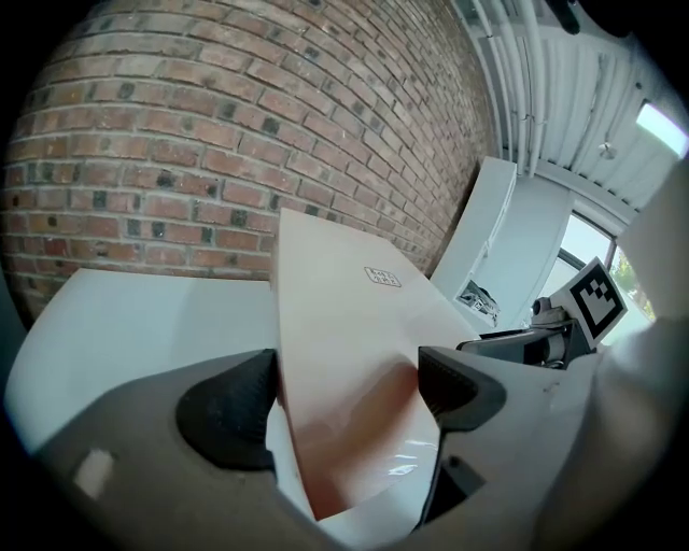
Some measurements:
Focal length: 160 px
* **nearer of the point at (321, 314) and the point at (417, 300):** The point at (321, 314).
* **range offset the point at (253, 220) behind the folder located at (345, 322):** 26.7 centimetres.
* **measured depth of the point at (332, 322):** 10.2 centimetres.
* **the point at (472, 170) z-depth:** 94.6 centimetres.
